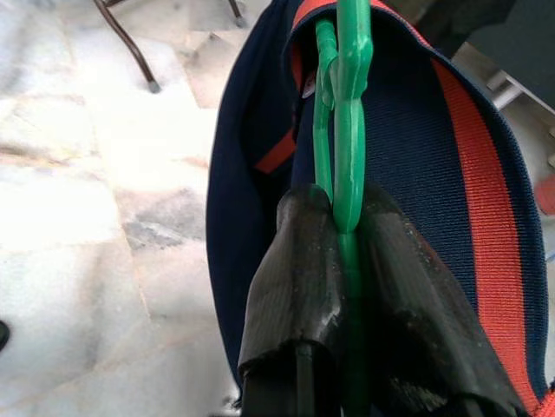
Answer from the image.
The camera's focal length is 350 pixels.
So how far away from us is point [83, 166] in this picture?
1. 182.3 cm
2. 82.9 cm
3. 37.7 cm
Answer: 2.
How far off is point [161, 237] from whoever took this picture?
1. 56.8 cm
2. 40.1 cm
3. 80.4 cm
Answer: 3.
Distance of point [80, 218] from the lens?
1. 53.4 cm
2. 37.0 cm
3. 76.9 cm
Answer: 3.
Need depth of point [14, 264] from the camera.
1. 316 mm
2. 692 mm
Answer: 2.
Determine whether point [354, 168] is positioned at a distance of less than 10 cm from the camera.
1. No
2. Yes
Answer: 2.
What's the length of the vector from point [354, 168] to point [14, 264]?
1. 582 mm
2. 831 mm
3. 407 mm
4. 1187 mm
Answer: 2.
